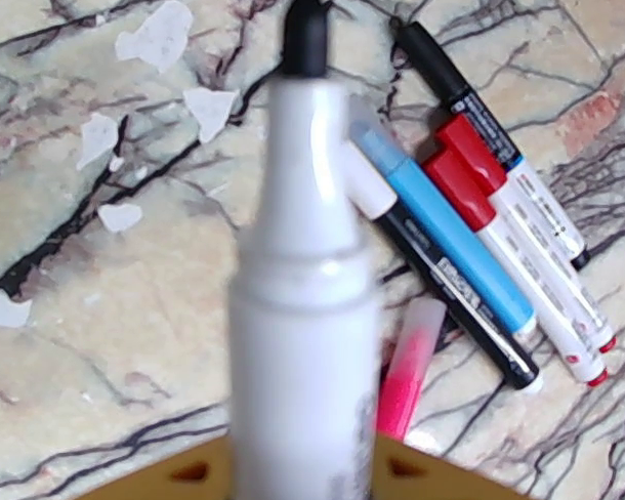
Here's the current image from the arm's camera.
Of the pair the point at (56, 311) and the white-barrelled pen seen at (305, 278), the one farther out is the point at (56, 311).
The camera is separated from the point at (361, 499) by 6.9 centimetres.
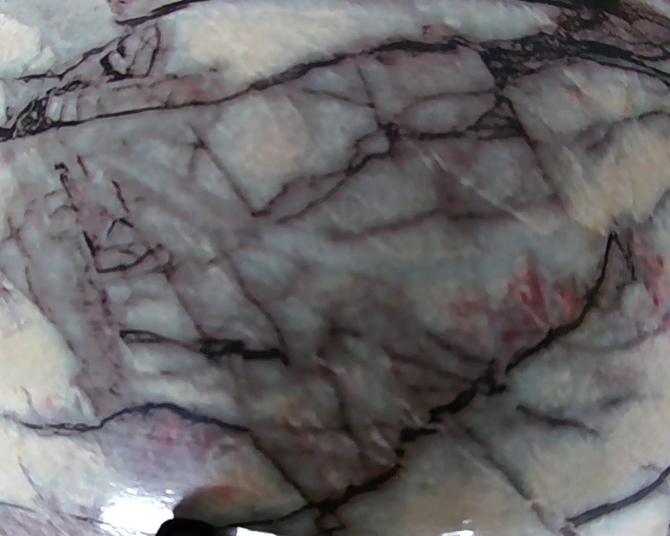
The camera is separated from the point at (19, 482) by 10.2 centimetres.
